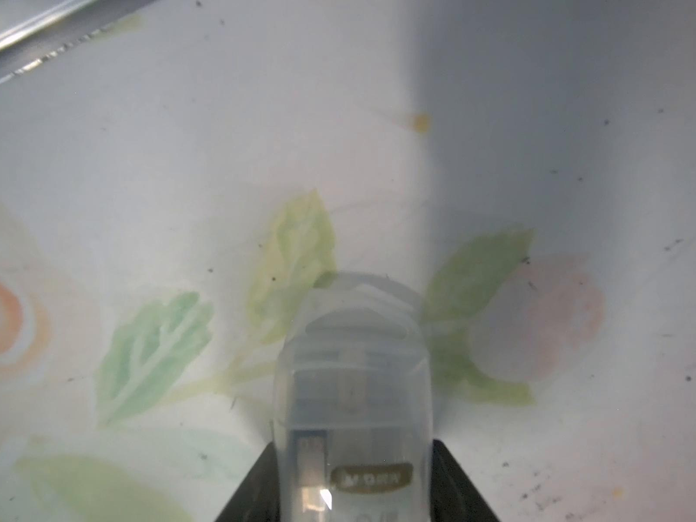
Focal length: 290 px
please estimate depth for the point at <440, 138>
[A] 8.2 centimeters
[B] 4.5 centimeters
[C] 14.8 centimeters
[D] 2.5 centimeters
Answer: [A]
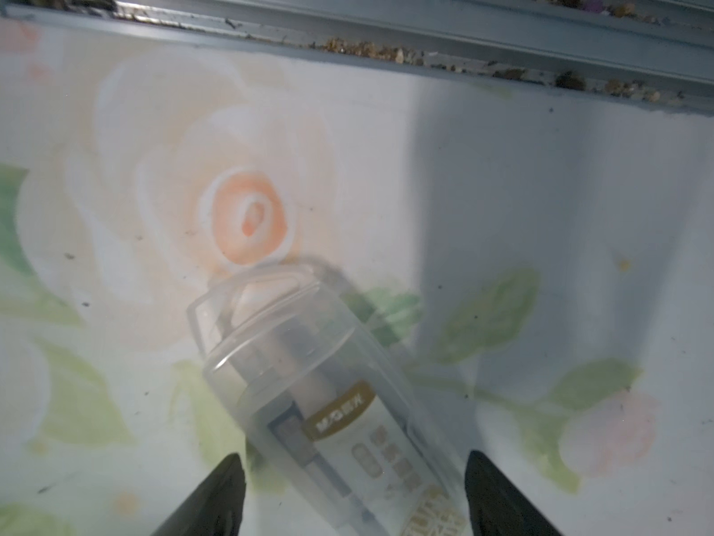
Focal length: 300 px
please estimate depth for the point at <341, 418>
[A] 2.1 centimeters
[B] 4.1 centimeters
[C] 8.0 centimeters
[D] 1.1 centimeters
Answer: [C]
